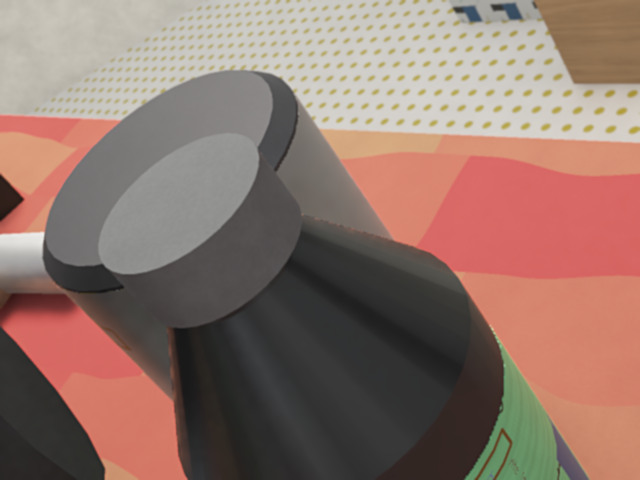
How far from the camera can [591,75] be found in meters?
1.584

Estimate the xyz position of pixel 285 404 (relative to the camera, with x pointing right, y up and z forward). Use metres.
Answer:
(-0.005, -0.026, 0.164)

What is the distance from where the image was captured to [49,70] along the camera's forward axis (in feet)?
8.739

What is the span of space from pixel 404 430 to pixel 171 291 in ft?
0.139

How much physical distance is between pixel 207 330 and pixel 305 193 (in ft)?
0.266

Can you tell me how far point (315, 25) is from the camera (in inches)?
87.49

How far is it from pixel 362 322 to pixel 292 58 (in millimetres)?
2043

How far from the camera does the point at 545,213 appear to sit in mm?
340

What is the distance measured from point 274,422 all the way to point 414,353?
0.97 inches

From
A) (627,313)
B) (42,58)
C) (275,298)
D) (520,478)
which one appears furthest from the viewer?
(42,58)

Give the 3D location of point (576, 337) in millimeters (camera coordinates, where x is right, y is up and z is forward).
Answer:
(72, -28, 298)

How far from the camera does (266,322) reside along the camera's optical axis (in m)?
0.163

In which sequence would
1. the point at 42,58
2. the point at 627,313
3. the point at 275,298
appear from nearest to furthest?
the point at 275,298, the point at 627,313, the point at 42,58

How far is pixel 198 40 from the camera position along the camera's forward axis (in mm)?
2482

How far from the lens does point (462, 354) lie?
173mm

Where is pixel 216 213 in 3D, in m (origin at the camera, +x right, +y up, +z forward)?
(-0.015, 0.004, 0.156)

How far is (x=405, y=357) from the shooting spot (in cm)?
16.8

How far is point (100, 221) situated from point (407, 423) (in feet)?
0.364

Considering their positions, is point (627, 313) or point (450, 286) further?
point (627, 313)

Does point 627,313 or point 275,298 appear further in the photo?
point 627,313

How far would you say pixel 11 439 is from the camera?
0.635 ft
